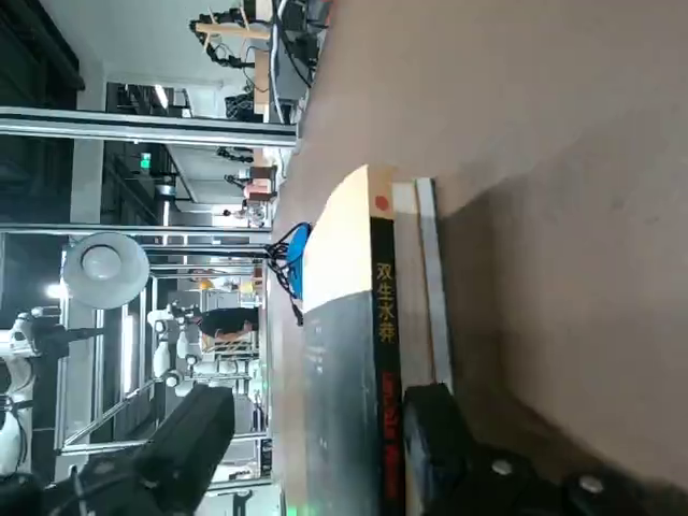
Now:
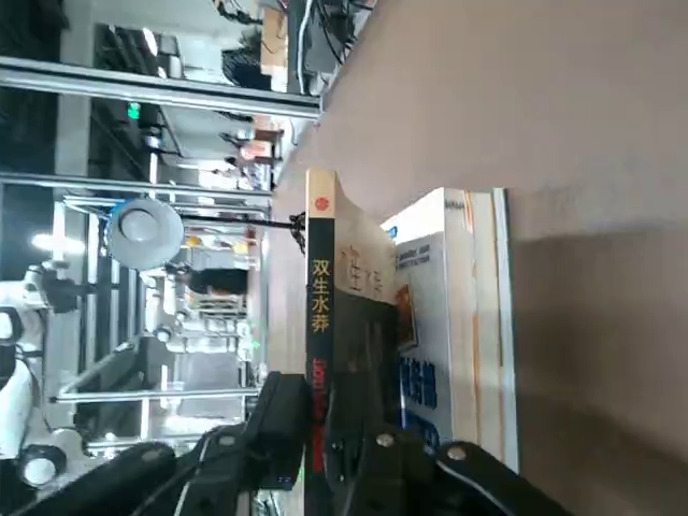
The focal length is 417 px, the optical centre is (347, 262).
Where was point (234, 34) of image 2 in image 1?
[237, 83]
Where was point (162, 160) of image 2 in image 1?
[176, 207]
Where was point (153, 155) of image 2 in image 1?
[166, 202]
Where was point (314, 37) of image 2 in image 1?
[281, 64]
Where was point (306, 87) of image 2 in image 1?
[286, 117]
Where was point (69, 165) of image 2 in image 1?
[83, 215]
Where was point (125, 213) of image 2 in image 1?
[87, 250]
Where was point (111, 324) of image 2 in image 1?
[123, 372]
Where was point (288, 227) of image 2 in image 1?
[265, 257]
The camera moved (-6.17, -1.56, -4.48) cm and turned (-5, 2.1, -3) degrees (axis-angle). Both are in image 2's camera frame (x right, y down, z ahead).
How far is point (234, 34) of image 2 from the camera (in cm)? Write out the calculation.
In image 1: (237, 83)
Lens distortion: small
Without the rotation = (237, 83) rotated by (5, -2.1, 3) degrees = (226, 30)
Disparity in x = 226 - 234 = -8 px, too small to triangulate
Depth by eye ~ 544.3 cm
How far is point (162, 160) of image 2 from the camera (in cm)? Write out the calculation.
In image 1: (176, 207)
Lens distortion: small
Without the rotation = (176, 207) rotated by (5, -2.1, 3) degrees = (159, 159)
Disparity in x = 159 - 162 = -3 px, too small to triangulate
Depth by eye ~ 589.4 cm
